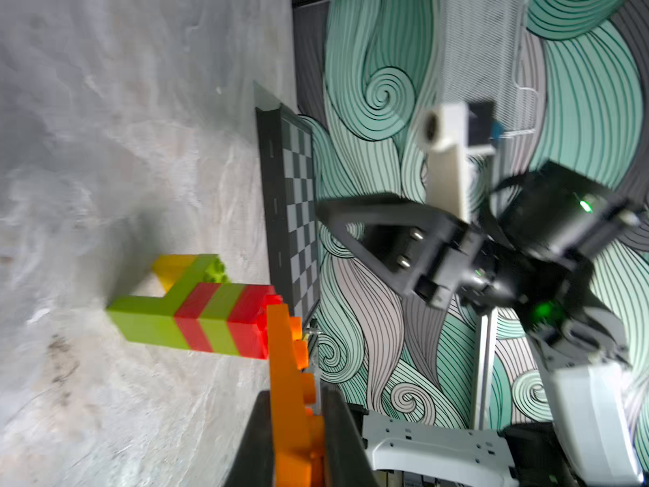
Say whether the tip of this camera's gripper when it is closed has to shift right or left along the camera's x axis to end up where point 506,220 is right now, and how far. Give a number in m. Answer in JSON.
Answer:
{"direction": "right", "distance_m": 0.169}

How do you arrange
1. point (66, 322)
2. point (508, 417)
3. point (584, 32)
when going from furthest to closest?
point (508, 417) → point (584, 32) → point (66, 322)

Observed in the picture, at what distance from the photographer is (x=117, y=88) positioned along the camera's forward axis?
184mm

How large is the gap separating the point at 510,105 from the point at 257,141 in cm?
48.2

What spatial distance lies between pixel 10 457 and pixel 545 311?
0.385m

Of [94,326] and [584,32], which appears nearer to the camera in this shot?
[94,326]

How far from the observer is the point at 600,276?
626mm

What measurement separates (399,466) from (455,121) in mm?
417

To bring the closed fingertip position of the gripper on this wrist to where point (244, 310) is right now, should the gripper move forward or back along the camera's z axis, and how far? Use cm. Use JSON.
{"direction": "forward", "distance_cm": 6.6}

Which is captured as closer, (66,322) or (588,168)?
(66,322)

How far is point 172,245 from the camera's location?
0.232 metres

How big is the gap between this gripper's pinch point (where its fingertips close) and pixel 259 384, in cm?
35.0

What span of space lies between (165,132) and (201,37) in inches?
4.80

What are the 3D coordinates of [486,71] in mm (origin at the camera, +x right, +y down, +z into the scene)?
(293, -296, 540)

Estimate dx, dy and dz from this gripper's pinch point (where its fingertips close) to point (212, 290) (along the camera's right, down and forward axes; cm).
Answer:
(-6.6, -2.2, 8.2)

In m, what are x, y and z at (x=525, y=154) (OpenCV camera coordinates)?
(0.406, -0.169, 0.607)

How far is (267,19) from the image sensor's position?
0.443 m

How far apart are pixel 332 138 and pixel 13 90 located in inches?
23.17

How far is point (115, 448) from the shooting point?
17.7 centimetres

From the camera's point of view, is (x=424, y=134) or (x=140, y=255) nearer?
(x=140, y=255)

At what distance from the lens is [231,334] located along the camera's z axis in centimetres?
15.8

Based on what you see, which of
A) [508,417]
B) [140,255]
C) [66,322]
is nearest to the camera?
[66,322]

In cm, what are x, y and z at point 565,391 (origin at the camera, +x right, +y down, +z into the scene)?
(23.2, 13.5, 28.8)

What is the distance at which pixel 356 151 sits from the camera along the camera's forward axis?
0.663m

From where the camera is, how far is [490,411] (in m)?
0.729

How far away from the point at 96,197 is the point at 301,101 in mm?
576

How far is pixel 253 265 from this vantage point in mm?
385
